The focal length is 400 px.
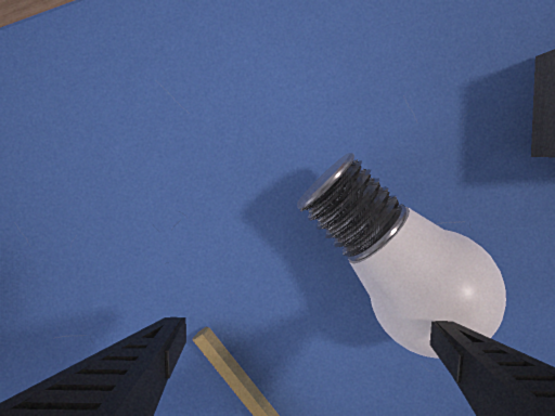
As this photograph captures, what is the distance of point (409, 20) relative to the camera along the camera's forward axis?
14.3 cm

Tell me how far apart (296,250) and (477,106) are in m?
0.085

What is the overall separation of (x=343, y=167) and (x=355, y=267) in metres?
0.033

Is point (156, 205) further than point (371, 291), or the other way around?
point (156, 205)

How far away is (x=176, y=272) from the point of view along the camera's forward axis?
0.521 feet

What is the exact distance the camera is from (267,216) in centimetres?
15.5

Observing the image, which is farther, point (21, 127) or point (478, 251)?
point (21, 127)

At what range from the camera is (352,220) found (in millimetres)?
122

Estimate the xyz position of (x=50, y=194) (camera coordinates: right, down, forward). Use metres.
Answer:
(-0.088, -0.005, 0.156)

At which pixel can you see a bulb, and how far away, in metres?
(405, 258), 0.119 metres

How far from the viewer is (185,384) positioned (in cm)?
16.5

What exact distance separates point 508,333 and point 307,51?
13.3 centimetres

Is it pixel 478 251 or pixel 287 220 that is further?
pixel 287 220

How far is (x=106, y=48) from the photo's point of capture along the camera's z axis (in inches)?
5.81

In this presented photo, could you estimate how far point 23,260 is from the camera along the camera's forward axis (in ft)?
0.525

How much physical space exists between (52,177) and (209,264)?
69 mm

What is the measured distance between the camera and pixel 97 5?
0.146 meters

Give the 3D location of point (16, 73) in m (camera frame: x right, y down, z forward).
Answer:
(-0.097, -0.050, 0.150)
